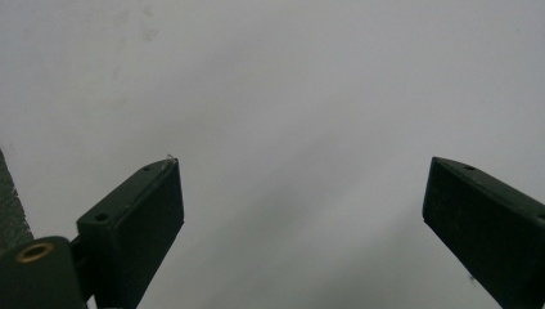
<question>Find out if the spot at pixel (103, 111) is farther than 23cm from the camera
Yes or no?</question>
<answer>no</answer>
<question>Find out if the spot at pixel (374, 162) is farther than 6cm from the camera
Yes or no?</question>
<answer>yes</answer>
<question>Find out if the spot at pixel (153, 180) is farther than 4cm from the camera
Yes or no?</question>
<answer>yes</answer>
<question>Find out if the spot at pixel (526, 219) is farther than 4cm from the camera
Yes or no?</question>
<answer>yes</answer>
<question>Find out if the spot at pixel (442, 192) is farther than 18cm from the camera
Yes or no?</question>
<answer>no</answer>
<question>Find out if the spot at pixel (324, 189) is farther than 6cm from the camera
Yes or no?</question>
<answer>yes</answer>
